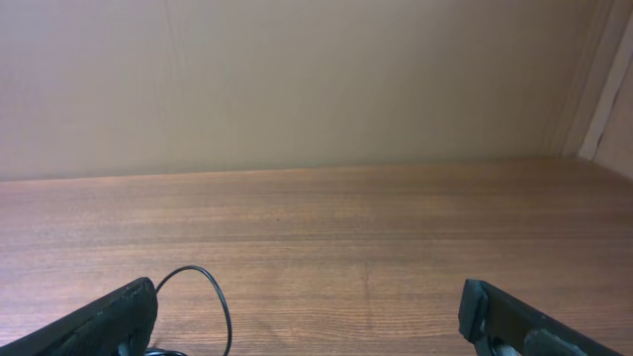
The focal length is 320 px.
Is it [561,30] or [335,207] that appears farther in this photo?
[561,30]

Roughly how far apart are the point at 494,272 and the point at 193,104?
1.768 feet

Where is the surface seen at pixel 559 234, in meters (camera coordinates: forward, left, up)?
(0.407, -0.316, -0.074)

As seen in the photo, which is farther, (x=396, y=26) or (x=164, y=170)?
(x=164, y=170)

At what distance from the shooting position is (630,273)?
0.343 metres

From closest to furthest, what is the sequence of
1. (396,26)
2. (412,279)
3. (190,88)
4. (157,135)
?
(412,279)
(396,26)
(190,88)
(157,135)

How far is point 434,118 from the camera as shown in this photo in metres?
0.604

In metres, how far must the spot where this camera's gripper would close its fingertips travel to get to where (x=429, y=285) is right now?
0.287

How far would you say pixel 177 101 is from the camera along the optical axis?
58.6cm

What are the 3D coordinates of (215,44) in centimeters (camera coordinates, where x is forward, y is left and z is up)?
(54.4, 16.7, 22.7)

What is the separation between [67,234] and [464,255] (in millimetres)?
539

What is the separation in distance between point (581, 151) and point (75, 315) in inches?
32.13

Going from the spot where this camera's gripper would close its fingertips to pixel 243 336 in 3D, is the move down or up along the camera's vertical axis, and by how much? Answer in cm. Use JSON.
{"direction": "down", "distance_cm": 11.2}

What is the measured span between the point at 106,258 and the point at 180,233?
9.2 cm

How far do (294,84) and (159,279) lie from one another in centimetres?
38.0

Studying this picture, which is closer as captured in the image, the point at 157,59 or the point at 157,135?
the point at 157,59

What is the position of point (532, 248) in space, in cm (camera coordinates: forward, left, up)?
(38.6, -26.6, -8.7)

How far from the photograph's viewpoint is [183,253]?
0.408 meters

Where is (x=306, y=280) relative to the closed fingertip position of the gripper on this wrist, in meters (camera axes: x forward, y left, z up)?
(0.260, 0.008, -0.079)

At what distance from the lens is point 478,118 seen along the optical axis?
1.985 feet

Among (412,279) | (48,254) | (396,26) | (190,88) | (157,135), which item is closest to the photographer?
(412,279)

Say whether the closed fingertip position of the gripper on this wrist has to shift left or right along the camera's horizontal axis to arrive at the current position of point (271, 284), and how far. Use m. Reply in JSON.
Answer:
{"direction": "left", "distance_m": 0.046}

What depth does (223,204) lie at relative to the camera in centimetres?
51.6

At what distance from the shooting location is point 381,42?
546mm

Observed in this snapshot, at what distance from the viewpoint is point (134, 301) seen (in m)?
0.082

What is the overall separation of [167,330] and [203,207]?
23.1 cm

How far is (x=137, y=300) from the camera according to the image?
0.084 metres
